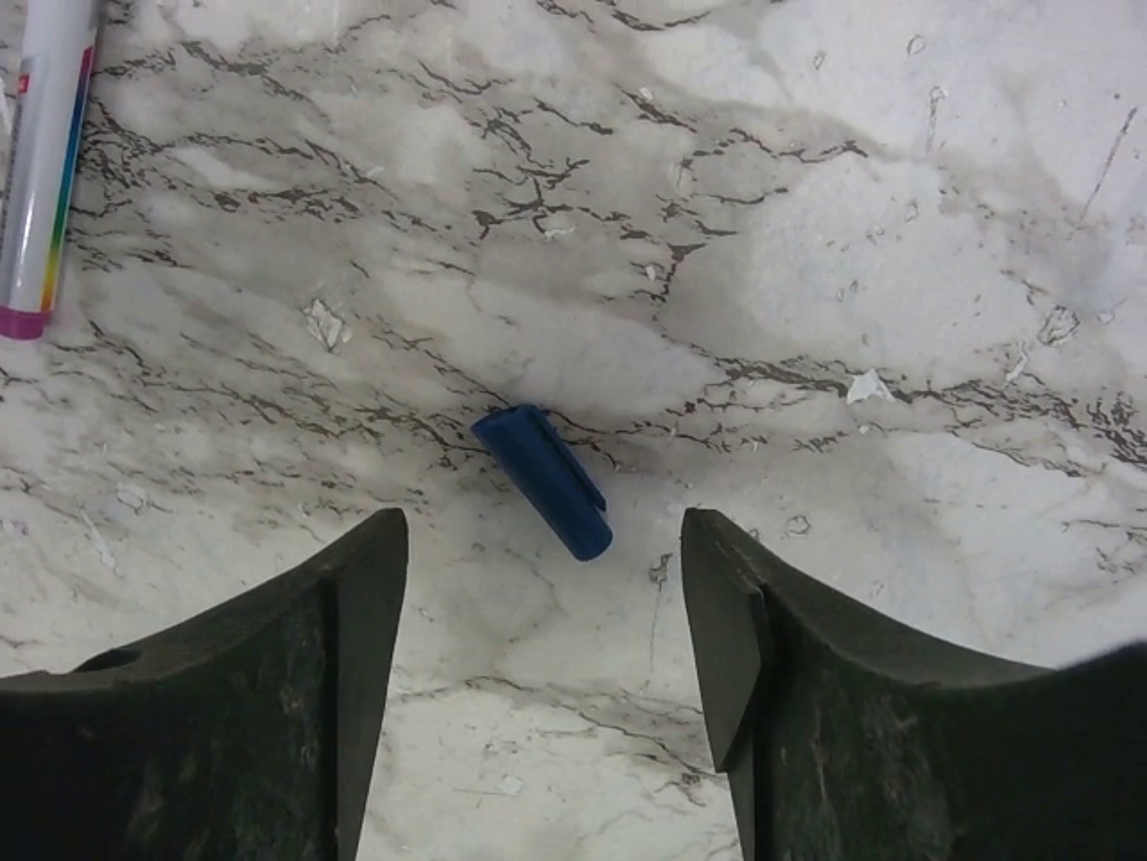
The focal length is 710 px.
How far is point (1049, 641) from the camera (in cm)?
18.5
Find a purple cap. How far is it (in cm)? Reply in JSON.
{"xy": [18, 323], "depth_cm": 14.8}
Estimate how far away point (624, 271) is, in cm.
15.1
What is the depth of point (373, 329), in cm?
15.6
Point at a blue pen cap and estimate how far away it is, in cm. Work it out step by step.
Location: (520, 434)
Opposite edges: (498, 412), (609, 546)
Size in pixels = sqrt((609 - 498)^2 + (546 - 412)^2) = 174 px
Real size ≈ 4.1 cm
Depth = focal length * real size / size in pixels = 710 * 4.1 / 174 = 16.7 cm
